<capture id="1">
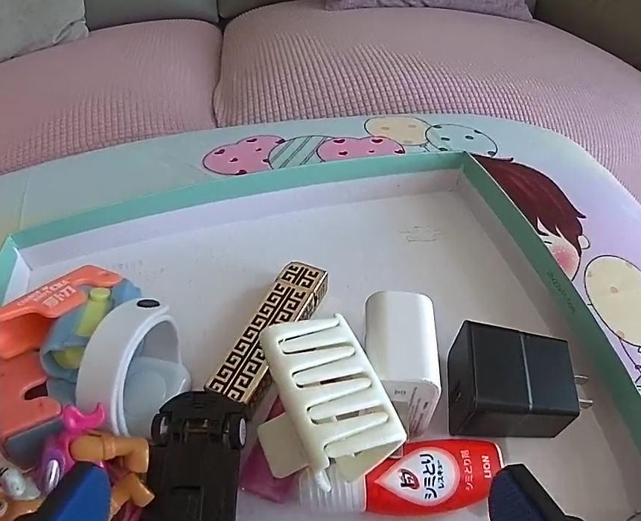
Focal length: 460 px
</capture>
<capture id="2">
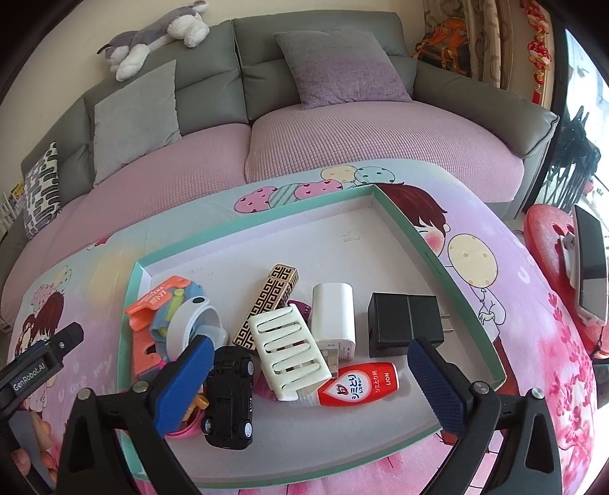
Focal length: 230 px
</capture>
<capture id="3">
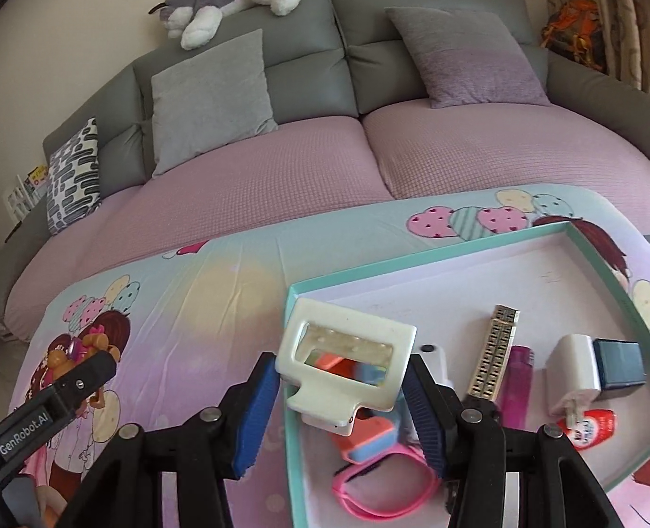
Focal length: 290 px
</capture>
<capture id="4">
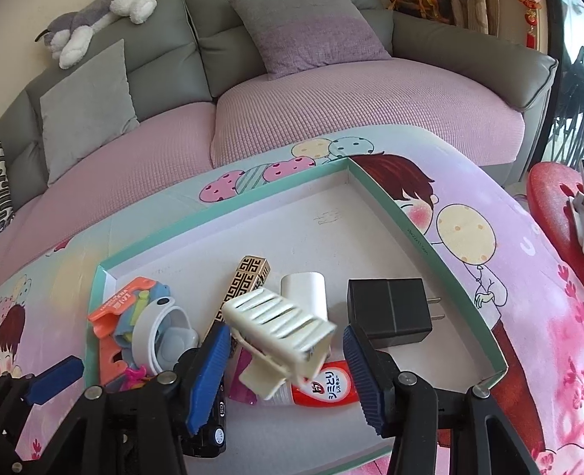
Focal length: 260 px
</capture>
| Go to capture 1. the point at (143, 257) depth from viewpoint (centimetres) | 25.0 |
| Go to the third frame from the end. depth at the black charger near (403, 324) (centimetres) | 14.4 |
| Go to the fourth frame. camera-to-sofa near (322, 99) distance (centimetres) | 45.6 |
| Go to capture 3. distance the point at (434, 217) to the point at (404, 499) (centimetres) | 28.1 |
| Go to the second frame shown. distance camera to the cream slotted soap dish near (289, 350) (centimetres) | 11.9 |
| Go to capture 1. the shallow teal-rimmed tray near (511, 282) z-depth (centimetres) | 23.8 |
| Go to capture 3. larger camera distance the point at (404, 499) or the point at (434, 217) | point at (434, 217) |
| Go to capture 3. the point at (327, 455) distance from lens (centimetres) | 16.6 |
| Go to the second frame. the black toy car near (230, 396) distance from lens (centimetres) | 13.1 |
